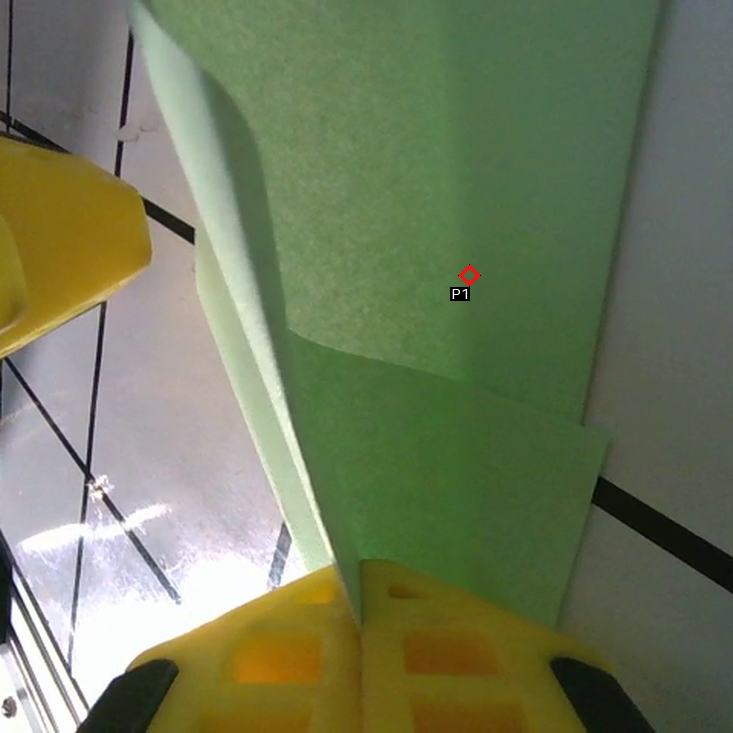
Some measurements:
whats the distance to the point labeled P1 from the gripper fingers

Around 5.1 centimetres.

